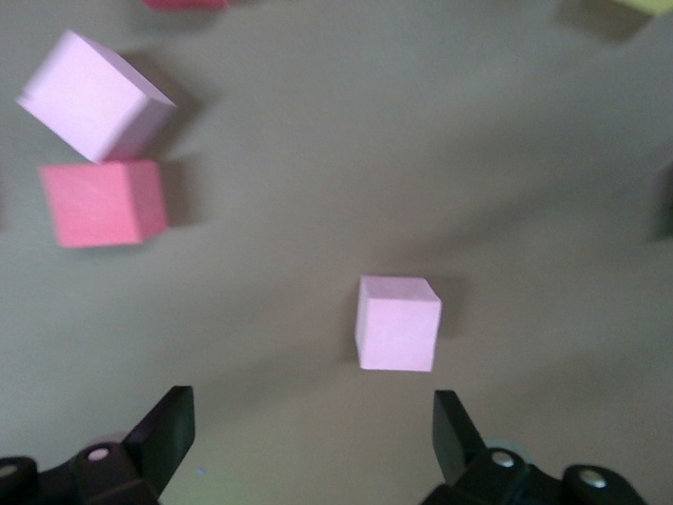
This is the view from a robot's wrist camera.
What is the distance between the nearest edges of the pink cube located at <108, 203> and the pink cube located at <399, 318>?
17.2 centimetres

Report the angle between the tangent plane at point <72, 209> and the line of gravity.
89°

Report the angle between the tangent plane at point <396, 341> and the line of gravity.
89°

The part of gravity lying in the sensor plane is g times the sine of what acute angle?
14°

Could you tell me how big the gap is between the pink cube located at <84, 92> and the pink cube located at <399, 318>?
20.6 centimetres

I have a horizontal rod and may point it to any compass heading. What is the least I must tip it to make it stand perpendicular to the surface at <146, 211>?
1°

